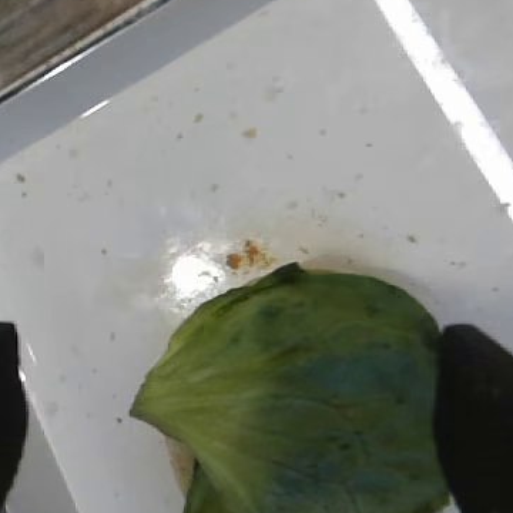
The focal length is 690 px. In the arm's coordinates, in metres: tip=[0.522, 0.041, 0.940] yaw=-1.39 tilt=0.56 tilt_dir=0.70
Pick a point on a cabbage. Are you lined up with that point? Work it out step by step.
Cabbage: at (294, 384)
Going straight down, the gripper lands at: (314, 327)
Error right in the picture ~ -0.005 m
Error up in the picture ~ -0.015 m
Picture right, in the arm's axes = (cos(yaw), sin(yaw)) = (cos(-1.39), sin(-1.39)) = (0.180, -0.984)
Picture up, in the arm's axes = (-sin(yaw), cos(yaw)) = (0.984, 0.180)
Move = error right * picture right + error up * picture up = -0.005 * (0.180, -0.984) + (-0.015) * (0.984, 0.180) = (-0.016, 0.002) m
Target = tip + move = (0.522, 0.041) + (-0.016, 0.002) = (0.506, 0.043) m
Length of the move = sqrt((-0.016)**2 + 0.002**2) = 0.016 m
Lined up (within 0.02 m)? 0.016 < 0.02, so yes
